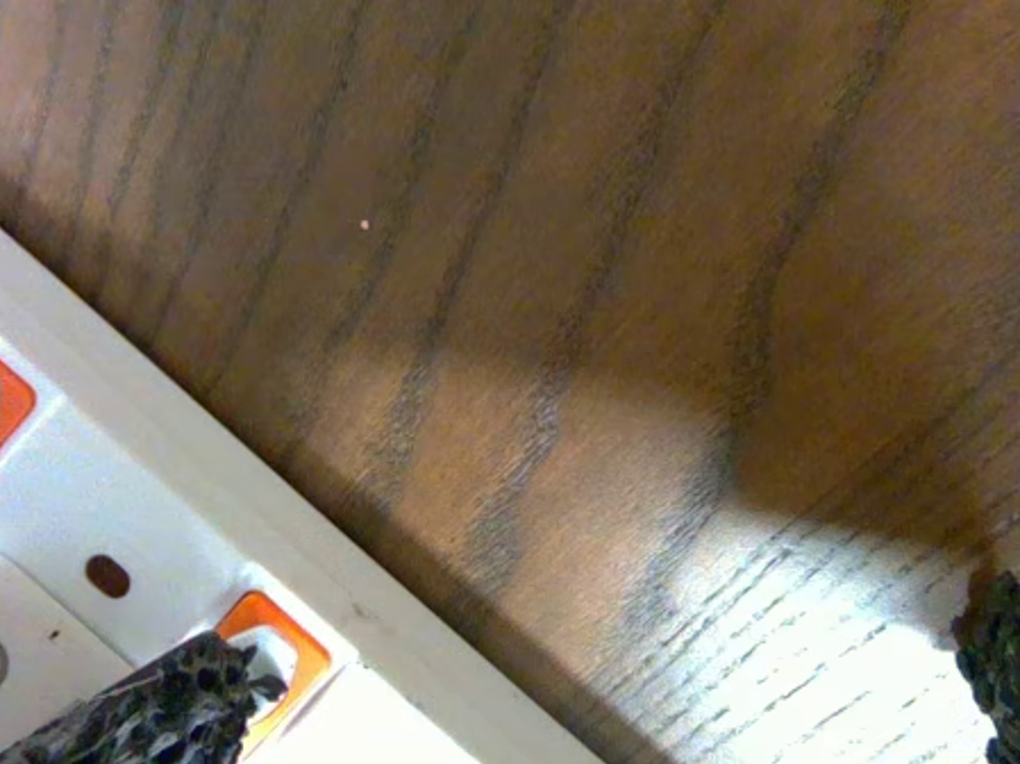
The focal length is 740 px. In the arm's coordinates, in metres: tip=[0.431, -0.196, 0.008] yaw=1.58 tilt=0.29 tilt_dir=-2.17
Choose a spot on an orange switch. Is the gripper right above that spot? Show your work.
Orange switch: pixel (285, 649)
Going straight down, the gripper lands at: (603, 611)
Offset right in the image ~ -0.041 m
Offset up in the image ~ -0.001 m
Image right, in the arm's axes = (cos(yaw), sin(yaw)) = (cos(1.58), sin(1.58)) = (-0.009, 1.000)
Image up, in the arm's axes = (-sin(yaw), cos(yaw)) = (-1.000, -0.009)
Move = offset right * image right + offset up * image up = -0.041 * (-0.009, 1.000) + (-0.001) * (-1.000, -0.009) = (0.001, -0.041) m
New position = tip + move = (0.431, -0.196) + (0.001, -0.041) = (0.432, -0.237) m
Length of the move = sqrt(0.001**2 + (-0.041)**2) = 0.041 m
Lined up (within 0.02 m)? 0.041 >= 0.02, so no
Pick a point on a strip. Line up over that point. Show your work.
Strip: pixel (42, 546)
Going straight down, the gripper lands at: (603, 611)
Offset right in the image ~ -0.074 m
Offset up in the image ~ 0.014 m
Image right, in the arm's axes = (cos(yaw), sin(yaw)) = (cos(1.58), sin(1.58)) = (-0.009, 1.000)
Image up, in the arm's axes = (-sin(yaw), cos(yaw)) = (-1.000, -0.009)
Move = offset right * image right + offset up * image up = -0.074 * (-0.009, 1.000) + 0.014 * (-1.000, -0.009) = (-0.013, -0.074) m
New position = tip + move = (0.431, -0.196) + (-0.013, -0.074) = (0.418, -0.270) m
Length of the move = sqrt((-0.013)**2 + (-0.074)**2) = 0.075 m
Lined up already (within 0.02 m)? 0.075 >= 0.02, so no
